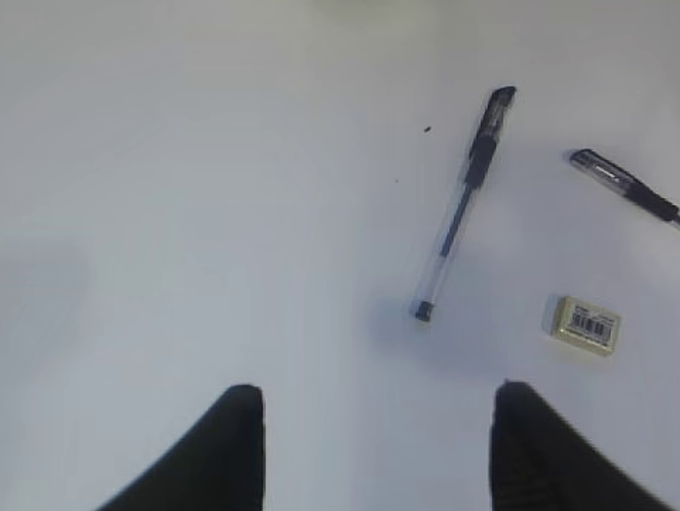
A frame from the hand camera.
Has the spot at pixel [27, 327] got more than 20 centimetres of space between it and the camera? yep
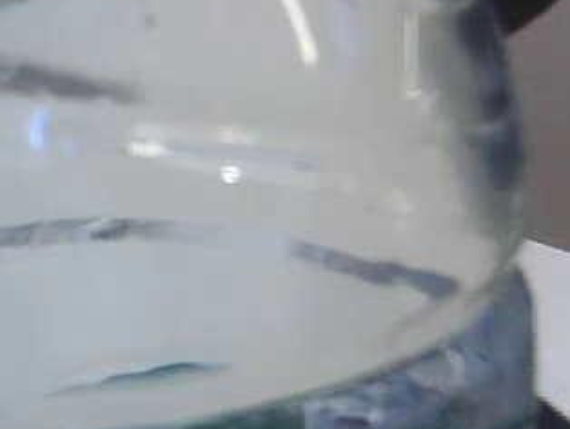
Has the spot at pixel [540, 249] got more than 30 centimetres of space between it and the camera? yep
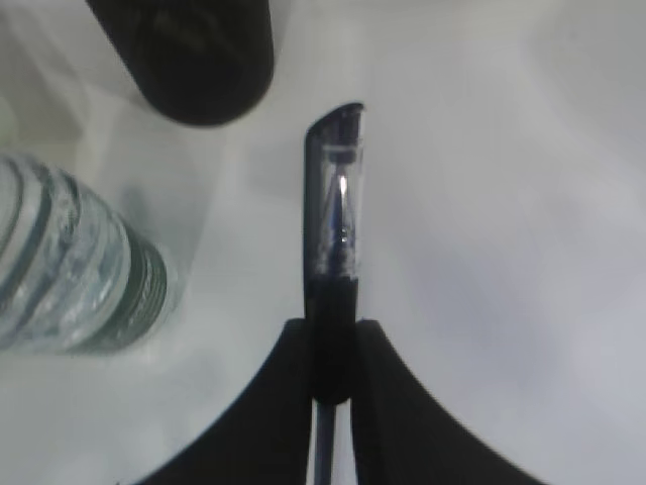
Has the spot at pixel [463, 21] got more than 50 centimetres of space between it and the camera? nope
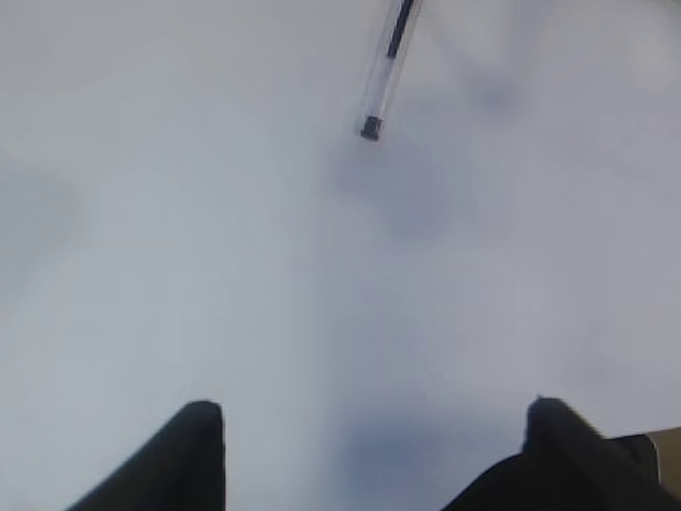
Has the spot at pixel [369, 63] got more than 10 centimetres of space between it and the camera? yep
